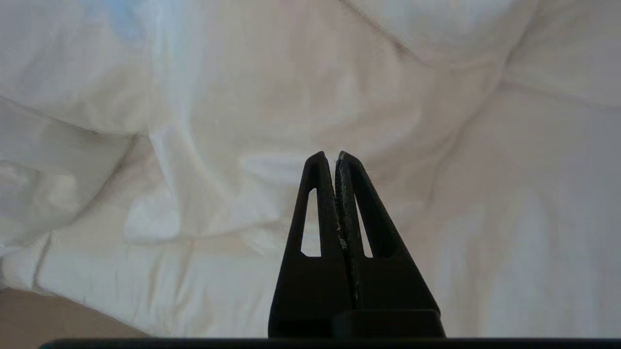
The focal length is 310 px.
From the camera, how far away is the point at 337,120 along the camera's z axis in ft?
0.80

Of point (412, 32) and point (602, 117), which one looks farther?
point (602, 117)

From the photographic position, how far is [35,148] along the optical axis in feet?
1.12

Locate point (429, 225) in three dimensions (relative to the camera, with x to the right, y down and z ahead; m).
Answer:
(0.104, 0.043, 0.279)

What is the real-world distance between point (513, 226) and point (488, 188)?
0.04 m

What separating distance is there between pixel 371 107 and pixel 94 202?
39.1 centimetres

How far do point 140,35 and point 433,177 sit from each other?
334 millimetres

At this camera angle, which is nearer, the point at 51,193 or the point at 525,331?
the point at 525,331

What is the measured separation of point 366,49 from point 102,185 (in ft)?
1.20

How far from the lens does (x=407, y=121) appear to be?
23.7cm

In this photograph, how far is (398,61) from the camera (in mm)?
230

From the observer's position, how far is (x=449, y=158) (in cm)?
26.1

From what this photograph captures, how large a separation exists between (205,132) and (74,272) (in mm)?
320

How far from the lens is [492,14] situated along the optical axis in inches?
7.32

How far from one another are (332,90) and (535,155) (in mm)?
190

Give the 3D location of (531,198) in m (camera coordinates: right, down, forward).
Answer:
(0.185, 0.018, 0.262)

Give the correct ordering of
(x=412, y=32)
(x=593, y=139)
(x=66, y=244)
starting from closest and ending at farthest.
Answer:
(x=412, y=32) < (x=593, y=139) < (x=66, y=244)

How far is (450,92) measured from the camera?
0.24m

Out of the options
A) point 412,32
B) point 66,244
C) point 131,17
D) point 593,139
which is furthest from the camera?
point 66,244

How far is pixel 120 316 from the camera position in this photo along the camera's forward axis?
0.39 m

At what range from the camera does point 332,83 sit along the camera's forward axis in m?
0.24

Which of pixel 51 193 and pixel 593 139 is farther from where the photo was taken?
pixel 51 193

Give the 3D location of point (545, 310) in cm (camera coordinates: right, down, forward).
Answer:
(17.4, 10.0, 23.3)
